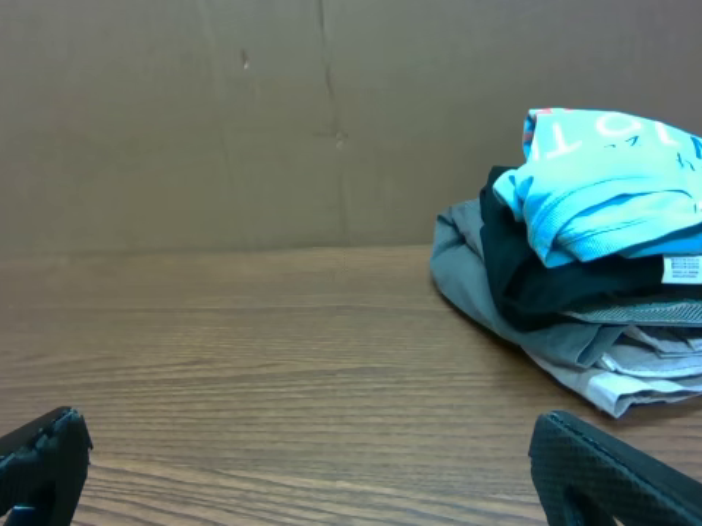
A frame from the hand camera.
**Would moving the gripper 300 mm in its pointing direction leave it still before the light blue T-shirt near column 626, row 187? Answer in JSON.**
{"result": false}

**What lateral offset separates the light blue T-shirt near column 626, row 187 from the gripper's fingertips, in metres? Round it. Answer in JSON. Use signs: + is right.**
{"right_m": 0.22}

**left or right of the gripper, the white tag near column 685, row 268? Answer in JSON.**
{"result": "right"}

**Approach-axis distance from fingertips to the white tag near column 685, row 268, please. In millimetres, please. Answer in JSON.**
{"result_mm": 200}

